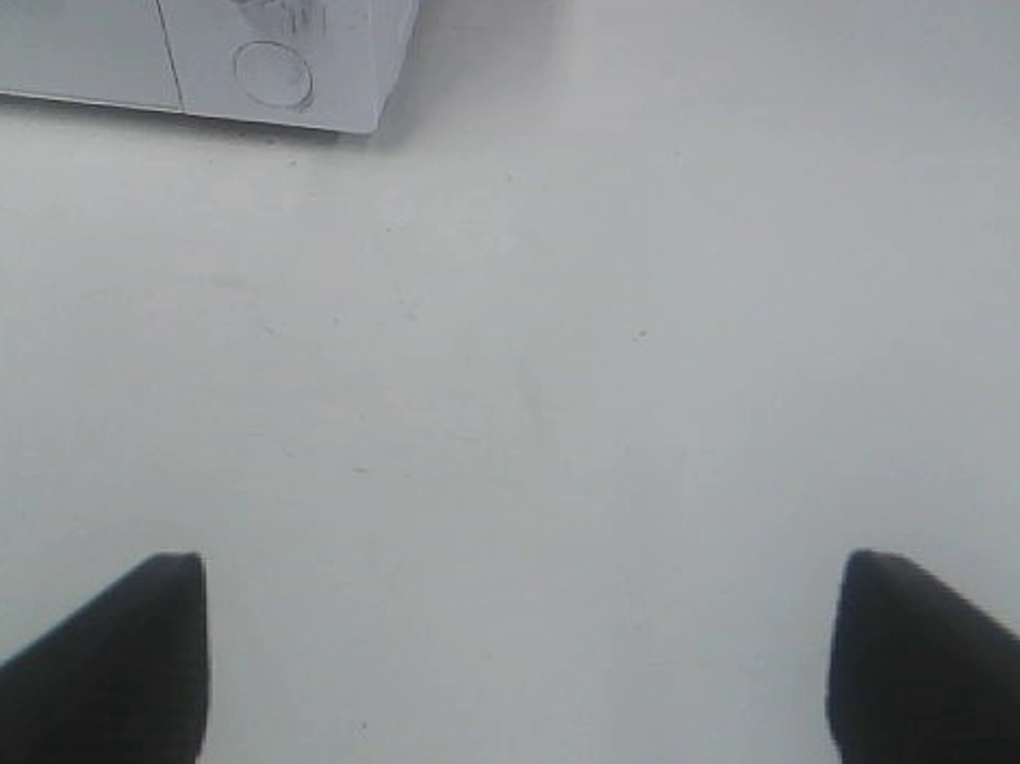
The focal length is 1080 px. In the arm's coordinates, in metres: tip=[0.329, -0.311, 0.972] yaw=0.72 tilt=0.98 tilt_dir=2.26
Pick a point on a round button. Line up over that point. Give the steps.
Round button: pixel (272, 70)
Going straight down, the gripper lands: below the image
Error right in the image ≈ -0.096 m
Error up in the image ≈ 0.345 m
Image right, in the arm's axes = (cos(yaw), sin(yaw)) = (cos(0.72), sin(0.72)) = (0.752, 0.659)
Image up, in the arm's axes = (-sin(yaw), cos(yaw)) = (-0.659, 0.752)
Move = error right × image right + error up × image up = -0.096 × (0.752, 0.659) + 0.345 × (-0.659, 0.752) = (-0.300, 0.196) m
Goal = tip + move = (0.329, -0.311) + (-0.300, 0.196) = (0.029, -0.115) m
Distance to move = √((-0.300)² + 0.196²) = 0.358 m
Lined up to begin with (within 0.02 m)? 0.358 ≥ 0.02, so no
